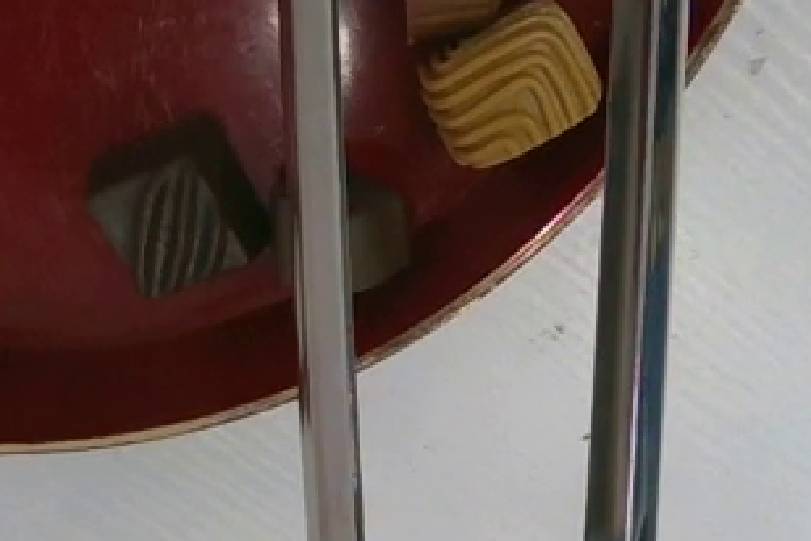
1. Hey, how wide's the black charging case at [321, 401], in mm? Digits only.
Not in view
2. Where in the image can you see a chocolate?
[507, 80]
